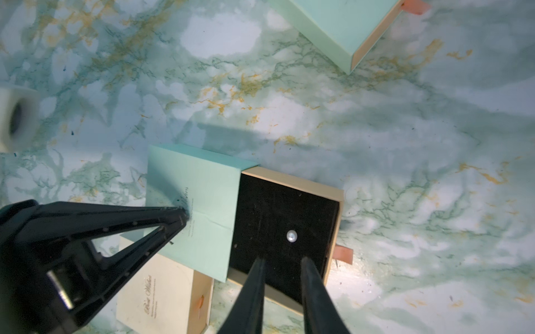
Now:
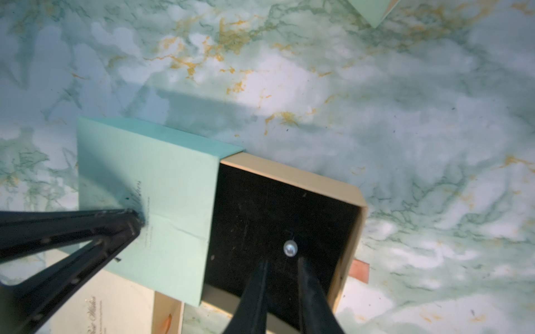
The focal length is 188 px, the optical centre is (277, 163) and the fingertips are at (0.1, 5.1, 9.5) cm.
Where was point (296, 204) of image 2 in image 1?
[294, 202]
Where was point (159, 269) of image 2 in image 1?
[198, 253]
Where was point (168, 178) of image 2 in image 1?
[206, 185]
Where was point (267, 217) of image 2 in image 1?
[275, 213]
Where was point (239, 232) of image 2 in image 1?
[255, 226]
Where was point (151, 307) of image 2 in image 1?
[190, 284]
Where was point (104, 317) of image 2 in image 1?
[156, 293]
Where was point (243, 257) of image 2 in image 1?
[258, 244]
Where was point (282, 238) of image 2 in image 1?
[285, 229]
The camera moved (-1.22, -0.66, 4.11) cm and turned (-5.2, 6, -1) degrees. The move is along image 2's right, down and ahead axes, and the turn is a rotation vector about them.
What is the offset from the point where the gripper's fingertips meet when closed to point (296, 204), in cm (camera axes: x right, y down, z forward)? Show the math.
Same point in image 1: (294, 202)
Lens distortion: small
Corrected for the turn = (294, 202) rotated by (5.2, -6, 1) degrees = (274, 184)
Shift in x = 274 - 296 = -22 px
Pixels from centre = 274 - 277 = -3 px
Depth = (focal length * move right - pixels from centre * move ahead) / shift = (188 * (-1.22) - (-3) * 4.11) / (-22) = (-229.36 - (-12.33)) / (-22) = -217.03 / (-22) = 9.9 cm
Right of the camera ~ 1.0 cm
Down from the camera ~ 2.0 cm
From the fingertips = (right, down, depth) - fingertips = (1.0, 2.0, 9.9) - (0.1, 5.1, 9.5) = (0.9, -3.1, 0.4) cm
Between the fingers? no
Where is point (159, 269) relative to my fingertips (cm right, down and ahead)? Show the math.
Same point in image 1: (198, 253)
Lens distortion: small
Corrected for the turn = (198, 253) rotated by (5.2, -6, 1) degrees = (176, 235)
Shift in y = 235 - 269 = -34 px
Pixels from centre = 235 - 163 = 72 px
Depth = (focal length * move down - pixels from centre * move ahead) / shift = (188 * (-0.66) - 72 * 4.11) / (-34) = (-124.08 - 295.92) / (-34) = -420 / (-34) = 12.4 cm
Right of the camera ~ -7.9 cm
Down from the camera ~ 6.6 cm
From the fingertips = (right, down, depth) - fingertips = (-7.9, 6.6, 12.4) - (0.1, 5.1, 9.5) = (-8.0, 1.5, 2.9) cm
Between the fingers? no
